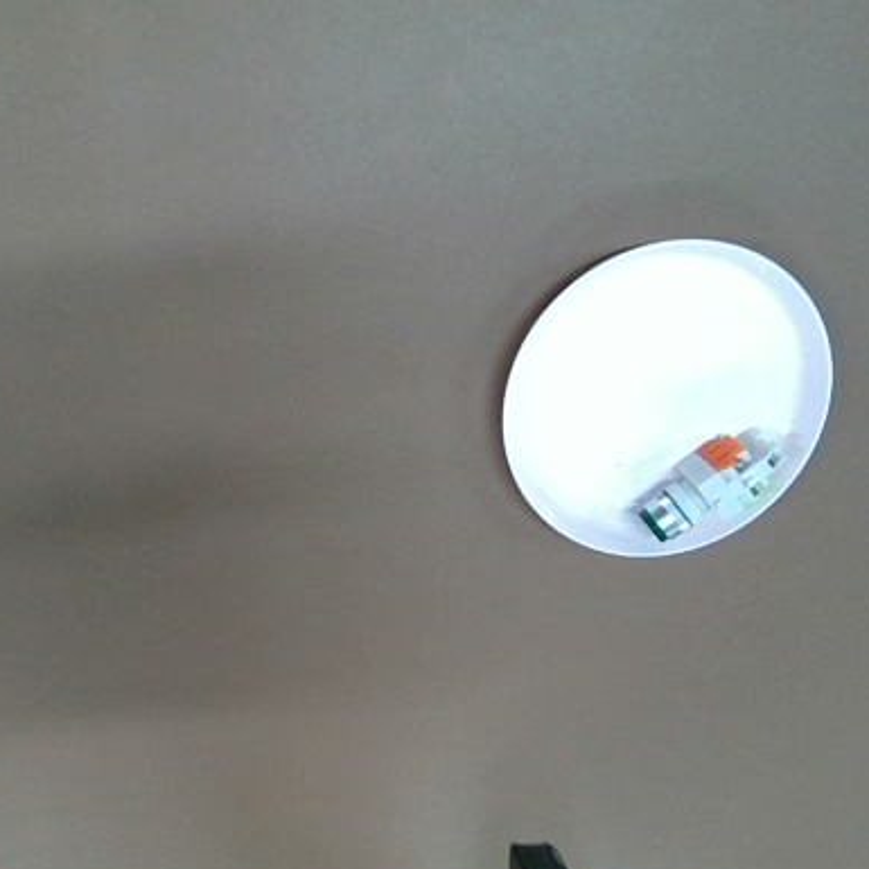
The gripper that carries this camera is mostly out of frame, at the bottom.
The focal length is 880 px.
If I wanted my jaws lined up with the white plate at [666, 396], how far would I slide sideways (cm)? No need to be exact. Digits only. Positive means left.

-22

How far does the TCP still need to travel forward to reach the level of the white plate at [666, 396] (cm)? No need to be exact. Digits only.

35

